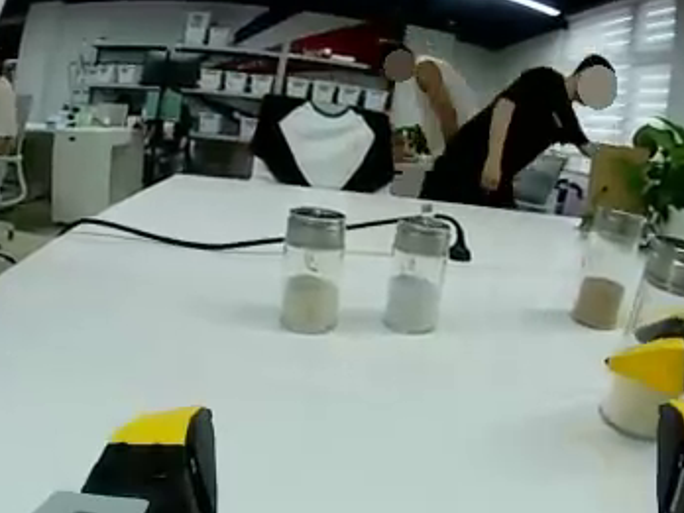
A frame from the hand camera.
For my depth test, please say which of point (362, 309) and point (164, 46) is the farther object.
A. point (164, 46)
B. point (362, 309)

A. point (164, 46)

Would you say point (122, 63) lies more than 200 centimetres from where the camera is?
A. No
B. Yes

B. Yes

Which is closer to where the photo was taken from, point (122, 103) or point (466, 462)?
A. point (466, 462)
B. point (122, 103)

A. point (466, 462)

What distance is point (411, 344) from the camera at?
A. 31.0 centimetres
B. 137.4 centimetres
C. 65.3 centimetres

A. 31.0 centimetres

